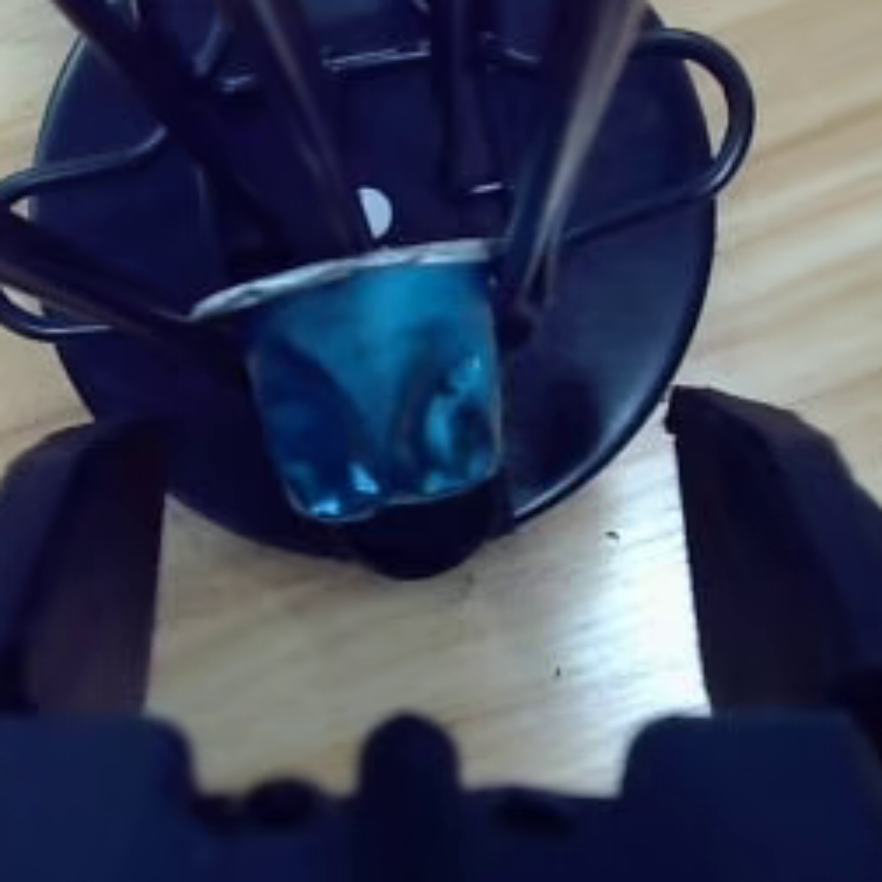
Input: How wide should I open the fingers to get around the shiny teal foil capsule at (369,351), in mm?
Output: 30 millimeters
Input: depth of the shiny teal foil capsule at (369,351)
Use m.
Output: 0.126 meters
